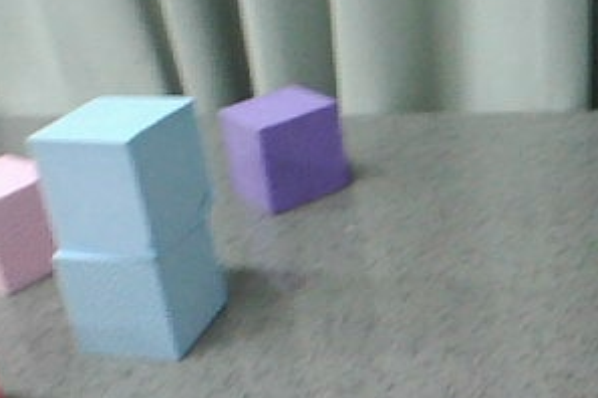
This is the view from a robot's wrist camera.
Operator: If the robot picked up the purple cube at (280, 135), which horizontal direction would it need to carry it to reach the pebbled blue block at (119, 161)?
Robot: left
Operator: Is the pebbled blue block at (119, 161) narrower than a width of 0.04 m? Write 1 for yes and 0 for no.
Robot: 0
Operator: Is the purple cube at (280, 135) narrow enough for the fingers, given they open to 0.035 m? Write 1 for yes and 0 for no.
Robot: 0
